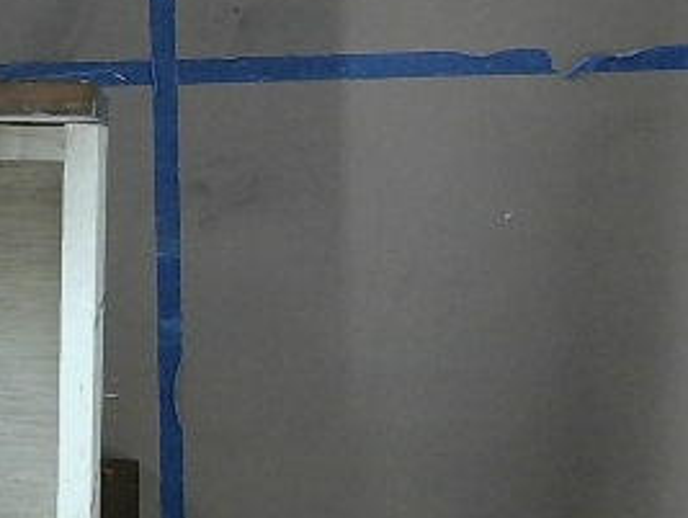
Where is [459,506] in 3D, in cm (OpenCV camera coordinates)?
(4.8, 10.5, 52.1)

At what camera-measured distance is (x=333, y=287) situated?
19.41 inches

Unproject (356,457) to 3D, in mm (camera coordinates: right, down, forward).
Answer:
(5, 84, 510)

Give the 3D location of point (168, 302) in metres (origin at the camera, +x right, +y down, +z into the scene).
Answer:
(-0.072, 0.018, 0.485)

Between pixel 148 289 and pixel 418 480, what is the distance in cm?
14.1

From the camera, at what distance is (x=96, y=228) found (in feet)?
1.054

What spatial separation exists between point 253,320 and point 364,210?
6.4 cm

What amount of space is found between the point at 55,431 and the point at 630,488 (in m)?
0.275

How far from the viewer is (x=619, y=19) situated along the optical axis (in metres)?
0.487

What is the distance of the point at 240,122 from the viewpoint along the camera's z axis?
0.474 meters

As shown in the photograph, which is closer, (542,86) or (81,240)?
(81,240)

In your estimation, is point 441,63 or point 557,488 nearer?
point 441,63

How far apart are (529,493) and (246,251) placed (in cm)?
16.1

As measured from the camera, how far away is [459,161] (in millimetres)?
490

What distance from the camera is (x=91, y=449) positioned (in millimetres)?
348

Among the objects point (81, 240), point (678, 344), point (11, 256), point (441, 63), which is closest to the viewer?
point (81, 240)

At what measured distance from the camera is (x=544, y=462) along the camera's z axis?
52.2cm

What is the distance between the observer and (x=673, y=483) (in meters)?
0.532

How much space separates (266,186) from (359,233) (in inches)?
1.67

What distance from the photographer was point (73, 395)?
344mm

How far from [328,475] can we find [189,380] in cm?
7.2

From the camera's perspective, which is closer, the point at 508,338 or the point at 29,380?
the point at 29,380

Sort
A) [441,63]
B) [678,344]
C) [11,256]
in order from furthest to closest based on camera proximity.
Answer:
[678,344]
[441,63]
[11,256]
